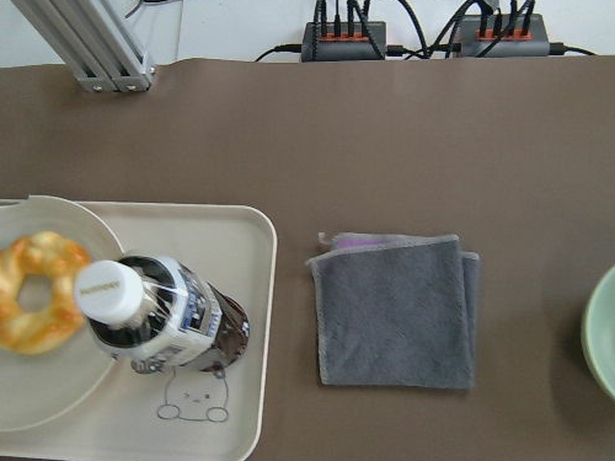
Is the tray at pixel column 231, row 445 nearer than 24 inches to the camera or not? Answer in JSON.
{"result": true}
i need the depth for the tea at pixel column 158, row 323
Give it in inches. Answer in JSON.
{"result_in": 12.7}
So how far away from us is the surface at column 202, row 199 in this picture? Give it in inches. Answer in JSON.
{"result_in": 20.4}
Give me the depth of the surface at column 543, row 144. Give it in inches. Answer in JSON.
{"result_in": 19.8}
